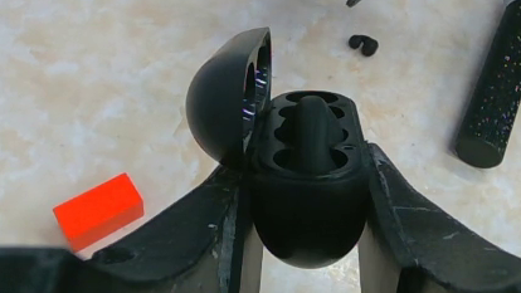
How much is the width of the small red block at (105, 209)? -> 3.0 centimetres.
